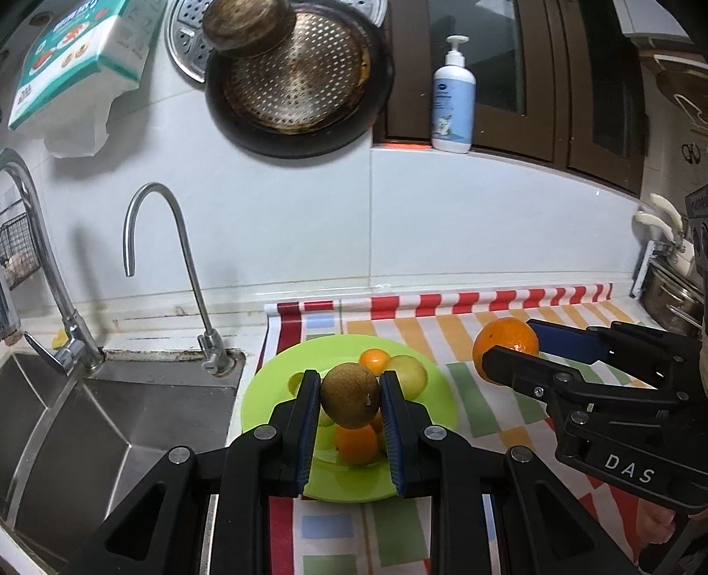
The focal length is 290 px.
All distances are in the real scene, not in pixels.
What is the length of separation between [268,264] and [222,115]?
0.218 meters

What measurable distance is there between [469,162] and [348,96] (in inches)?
7.59

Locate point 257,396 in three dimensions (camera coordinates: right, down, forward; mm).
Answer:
(-101, 113, 274)

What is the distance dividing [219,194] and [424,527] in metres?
0.433

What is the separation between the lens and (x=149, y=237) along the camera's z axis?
0.352 metres

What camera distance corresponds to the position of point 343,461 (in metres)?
0.222

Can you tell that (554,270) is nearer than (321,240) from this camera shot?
No

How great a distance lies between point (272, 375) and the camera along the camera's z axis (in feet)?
0.995

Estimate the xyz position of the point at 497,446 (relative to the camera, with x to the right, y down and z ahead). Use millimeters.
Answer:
(145, 157, 231)

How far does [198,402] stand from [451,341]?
352 millimetres

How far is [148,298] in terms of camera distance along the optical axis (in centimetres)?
39.6

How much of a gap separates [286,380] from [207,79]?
371 mm

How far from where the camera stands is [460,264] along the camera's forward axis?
433 millimetres

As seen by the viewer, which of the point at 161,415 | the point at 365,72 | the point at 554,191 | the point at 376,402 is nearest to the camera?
the point at 376,402

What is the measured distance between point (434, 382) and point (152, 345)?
423 mm

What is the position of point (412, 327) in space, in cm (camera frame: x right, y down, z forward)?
(8.6, 5.8, 41.5)

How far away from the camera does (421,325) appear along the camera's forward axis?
42.0 cm

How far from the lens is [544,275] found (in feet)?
1.497

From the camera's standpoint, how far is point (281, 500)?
189 millimetres

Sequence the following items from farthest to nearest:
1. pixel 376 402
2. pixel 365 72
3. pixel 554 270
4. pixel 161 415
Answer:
pixel 554 270 > pixel 161 415 > pixel 365 72 > pixel 376 402

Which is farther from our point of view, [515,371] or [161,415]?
[161,415]

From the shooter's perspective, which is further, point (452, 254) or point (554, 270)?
point (554, 270)

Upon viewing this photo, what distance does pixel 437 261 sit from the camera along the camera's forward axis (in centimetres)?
42.7
